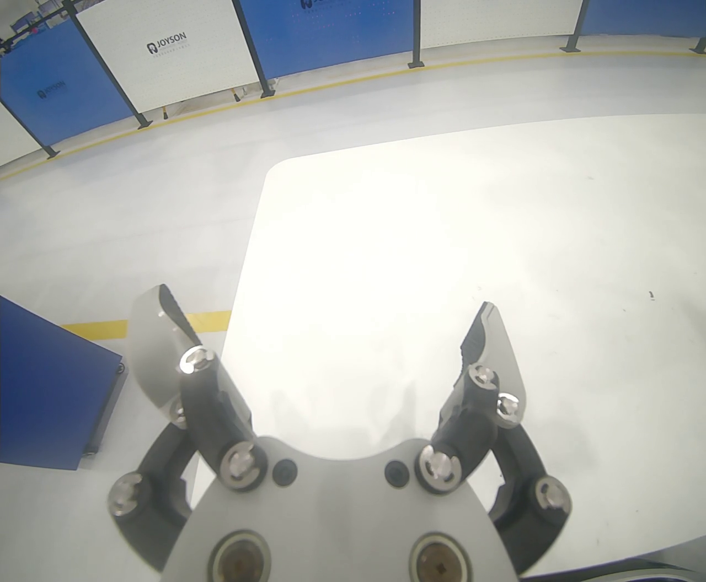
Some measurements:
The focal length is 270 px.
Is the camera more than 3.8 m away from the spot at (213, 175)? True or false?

False.

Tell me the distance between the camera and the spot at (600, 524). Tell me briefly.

Approximately 0.17 m.

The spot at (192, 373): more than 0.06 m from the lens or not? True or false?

True.

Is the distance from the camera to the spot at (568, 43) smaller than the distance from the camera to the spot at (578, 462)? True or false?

False.

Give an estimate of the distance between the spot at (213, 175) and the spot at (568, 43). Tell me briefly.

About 3.52 m apart.

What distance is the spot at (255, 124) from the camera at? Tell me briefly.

2.40 m.

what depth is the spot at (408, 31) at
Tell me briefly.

The spot at (408, 31) sits about 2.30 m away.

